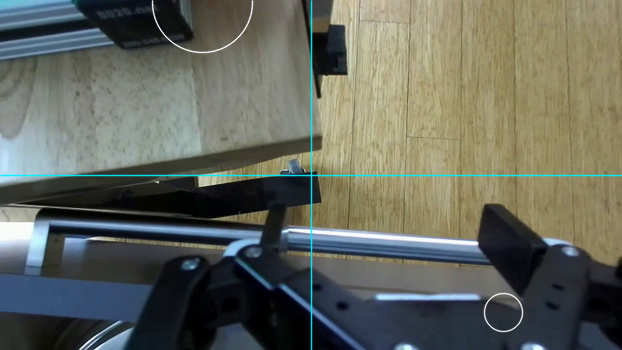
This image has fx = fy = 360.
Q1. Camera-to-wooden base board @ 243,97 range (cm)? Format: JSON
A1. {"result_cm": 18.1}

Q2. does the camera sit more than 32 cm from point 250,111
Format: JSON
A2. {"result": false}

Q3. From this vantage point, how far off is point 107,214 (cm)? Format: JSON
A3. {"result_cm": 22.0}

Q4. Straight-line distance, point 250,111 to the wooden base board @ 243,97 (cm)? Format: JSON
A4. {"result_cm": 0.8}

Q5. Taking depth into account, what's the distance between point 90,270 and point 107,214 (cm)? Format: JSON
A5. {"result_cm": 3.6}

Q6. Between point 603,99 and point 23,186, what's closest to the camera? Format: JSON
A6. {"result": "point 23,186"}

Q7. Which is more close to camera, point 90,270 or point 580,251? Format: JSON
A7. {"result": "point 580,251"}

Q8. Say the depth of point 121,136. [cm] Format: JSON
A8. {"result_cm": 17.8}

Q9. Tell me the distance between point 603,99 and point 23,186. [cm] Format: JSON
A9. {"result_cm": 115.9}

